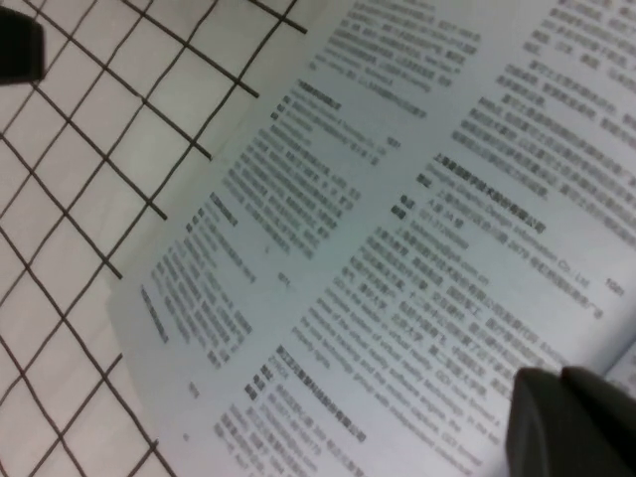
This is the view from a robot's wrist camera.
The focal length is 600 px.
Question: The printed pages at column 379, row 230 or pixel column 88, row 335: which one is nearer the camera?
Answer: The printed pages at column 379, row 230.

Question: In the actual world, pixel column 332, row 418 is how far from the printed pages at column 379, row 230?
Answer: Around 8.2 cm.

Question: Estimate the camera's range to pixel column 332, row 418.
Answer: Around 25.0 cm.

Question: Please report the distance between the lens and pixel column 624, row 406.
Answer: Around 9.8 cm.

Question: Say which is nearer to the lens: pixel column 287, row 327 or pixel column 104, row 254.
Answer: Pixel column 287, row 327.

